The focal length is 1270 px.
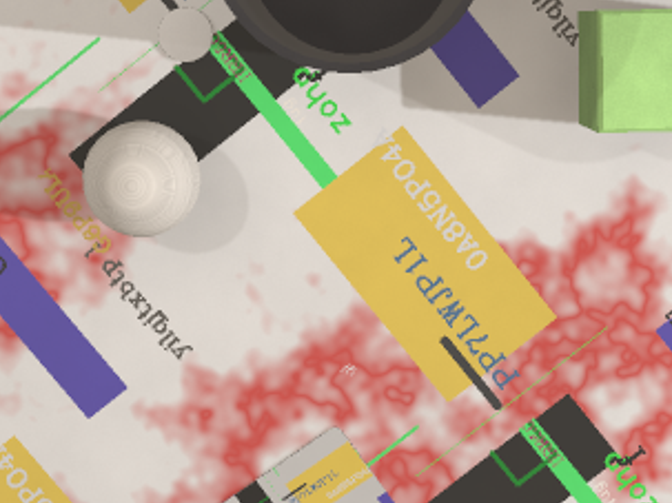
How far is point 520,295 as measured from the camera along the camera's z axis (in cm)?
49.5

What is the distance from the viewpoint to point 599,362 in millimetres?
499

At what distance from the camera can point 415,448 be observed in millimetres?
507

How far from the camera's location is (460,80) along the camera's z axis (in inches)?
18.93

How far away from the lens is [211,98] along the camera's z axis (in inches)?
19.05

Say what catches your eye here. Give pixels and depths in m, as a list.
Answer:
- ball [140,178]: 0.447 m
- cube [650,69]: 0.436 m
- coin [185,34]: 0.478 m
